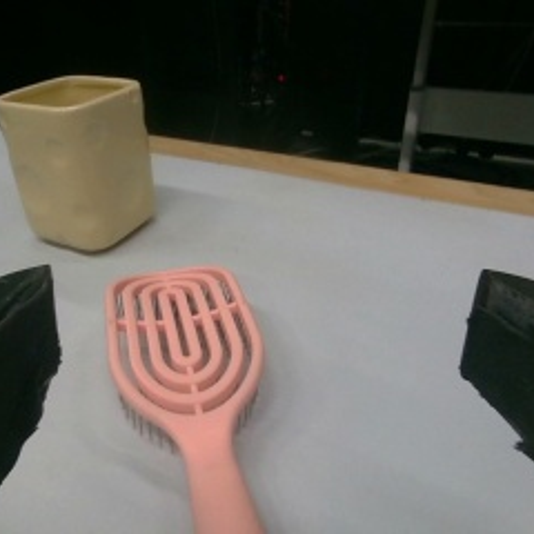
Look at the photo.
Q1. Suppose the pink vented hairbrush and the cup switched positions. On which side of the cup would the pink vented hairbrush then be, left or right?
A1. left

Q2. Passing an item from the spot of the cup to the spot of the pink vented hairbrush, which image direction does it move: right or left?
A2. right

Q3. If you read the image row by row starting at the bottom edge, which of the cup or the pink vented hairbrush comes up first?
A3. the pink vented hairbrush

